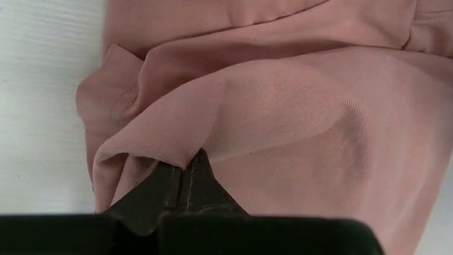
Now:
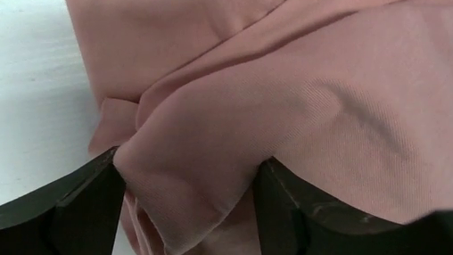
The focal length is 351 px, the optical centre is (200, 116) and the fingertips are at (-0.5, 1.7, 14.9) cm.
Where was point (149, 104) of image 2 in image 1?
[153, 65]
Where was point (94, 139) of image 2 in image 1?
[90, 79]
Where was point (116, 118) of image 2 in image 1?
[117, 67]
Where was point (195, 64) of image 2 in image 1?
[203, 39]
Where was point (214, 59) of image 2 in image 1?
[220, 41]
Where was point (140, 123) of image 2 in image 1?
[141, 80]
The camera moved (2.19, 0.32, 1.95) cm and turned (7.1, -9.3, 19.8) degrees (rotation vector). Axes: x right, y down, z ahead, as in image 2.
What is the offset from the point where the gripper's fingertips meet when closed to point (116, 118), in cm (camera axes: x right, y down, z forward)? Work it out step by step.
Match in image 1: (117, 67)
Lens distortion: small
Corrected for the turn = (117, 67) rotated by (-7.1, 9.3, -19.8) degrees = (171, 131)
Disparity in x = 171 - 116 = 55 px
Pixels from centre = 171 - 200 = -29 px
Depth = (focal length × move right - pixels from centre × move ahead) / disparity = (351 × 2.19 - (-29) × 1.95) / 55 = (768.69 - (-56.55)) / 55 = 825.24 / 55 = 15.0 cm
Right of the camera = (x - centre x) × depth / focal length = (116 - 200) × 15.0 / 351 = -3.6 cm
Down from the camera = (y - centre y) × depth / focal length = (118 - 116) × 15.0 / 351 = 0.1 cm
Offset = (right, down, depth) - fingertips = (-3.6, 0.1, 15.0) - (-0.5, 1.7, 14.9) = (-3.1, -1.6, 0.1) cm
Between the fingers? maybe
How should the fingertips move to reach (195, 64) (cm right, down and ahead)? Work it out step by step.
Match in image 1: (203, 39)
Lens distortion: small
Corrected for the turn = (203, 39) rotated by (-7.1, 9.3, -19.8) degrees = (240, 76)
Disparity in x = 240 - 195 = 45 px
Pixels from centre = 240 - 200 = 40 px
Depth = (focal length × move right - pixels from centre × move ahead) / disparity = (351 × 2.19 - 40 × 1.95) / 45 = (768.69 - 78) / 45 = 690.69 / 45 = 15.3 cm
Right of the camera = (x - centre x) × depth / focal length = (195 - 200) × 15.3 / 351 = -0.2 cm
Down from the camera = (y - centre y) × depth / focal length = (64 - 116) × 15.3 / 351 = -2.3 cm
Offset = (right, down, depth) - fingertips = (-0.2, -2.3, 15.3) - (-0.5, 1.7, 14.9) = (0.3, -4.0, 0.4) cm
Between the fingers? no
